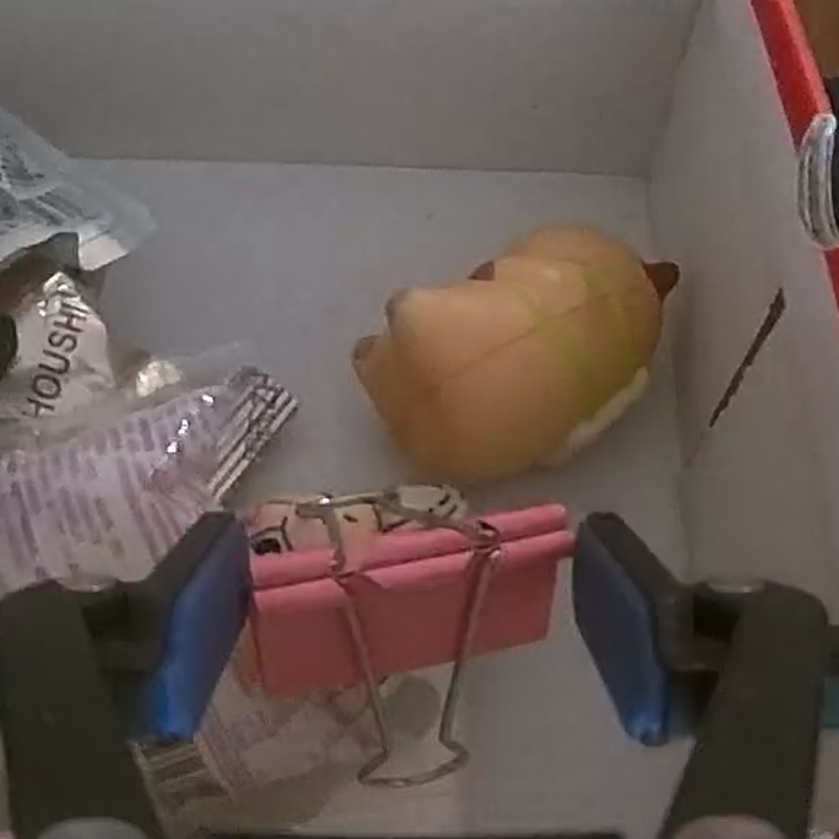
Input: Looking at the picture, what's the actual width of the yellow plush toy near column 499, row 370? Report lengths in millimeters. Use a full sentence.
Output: The estimated width of the yellow plush toy near column 499, row 370 is 45 mm.
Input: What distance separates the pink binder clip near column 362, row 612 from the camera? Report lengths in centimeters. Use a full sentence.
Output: The distance between the lens and the pink binder clip near column 362, row 612 is 15.0 cm.
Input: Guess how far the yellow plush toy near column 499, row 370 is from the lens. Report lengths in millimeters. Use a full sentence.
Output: From the lens, the yellow plush toy near column 499, row 370 is about 224 mm away.
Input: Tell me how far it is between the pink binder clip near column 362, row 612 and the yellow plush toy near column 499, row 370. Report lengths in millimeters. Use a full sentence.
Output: The vector from the pink binder clip near column 362, row 612 to the yellow plush toy near column 499, row 370 has a length of 84 mm.
